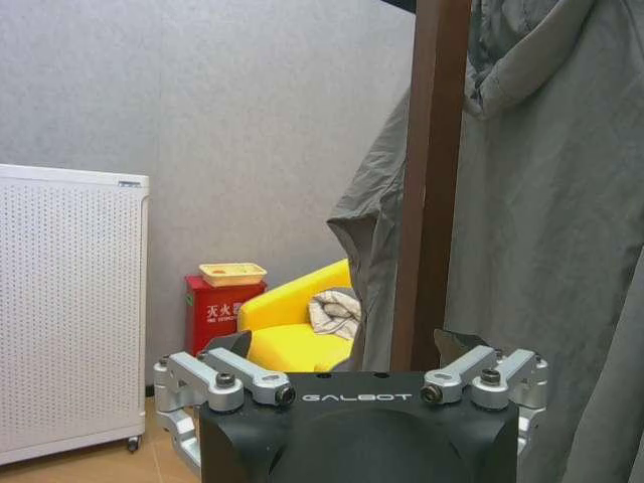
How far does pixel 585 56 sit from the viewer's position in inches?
10.79

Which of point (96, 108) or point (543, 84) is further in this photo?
point (96, 108)

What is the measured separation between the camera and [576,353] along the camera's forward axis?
0.932ft

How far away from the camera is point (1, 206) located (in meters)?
1.129

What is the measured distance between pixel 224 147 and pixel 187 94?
0.841ft

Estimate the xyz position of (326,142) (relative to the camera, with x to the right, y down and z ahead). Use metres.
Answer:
(0.016, -0.525, 1.976)

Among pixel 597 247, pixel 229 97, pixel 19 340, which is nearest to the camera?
pixel 597 247

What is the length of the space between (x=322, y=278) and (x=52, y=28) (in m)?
1.344

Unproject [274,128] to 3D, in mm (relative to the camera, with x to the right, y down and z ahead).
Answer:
(-227, -552, 1832)

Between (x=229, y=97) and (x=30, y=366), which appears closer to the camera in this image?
(x=30, y=366)

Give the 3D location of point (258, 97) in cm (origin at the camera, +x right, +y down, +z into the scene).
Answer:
(-29.1, -67.4, 176.8)

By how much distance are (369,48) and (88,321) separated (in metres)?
1.764

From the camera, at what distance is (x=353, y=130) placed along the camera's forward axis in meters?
2.052

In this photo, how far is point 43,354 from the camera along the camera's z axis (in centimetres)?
117.6

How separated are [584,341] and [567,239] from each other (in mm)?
74

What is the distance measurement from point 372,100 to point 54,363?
1.765 metres

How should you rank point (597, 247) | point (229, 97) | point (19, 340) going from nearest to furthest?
1. point (597, 247)
2. point (19, 340)
3. point (229, 97)

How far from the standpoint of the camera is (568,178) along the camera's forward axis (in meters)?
0.291

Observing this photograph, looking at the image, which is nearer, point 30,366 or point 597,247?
point 597,247

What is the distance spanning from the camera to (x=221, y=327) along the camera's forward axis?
1657 millimetres

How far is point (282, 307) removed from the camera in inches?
64.68

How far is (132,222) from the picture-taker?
1244 millimetres

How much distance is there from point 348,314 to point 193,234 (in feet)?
2.461
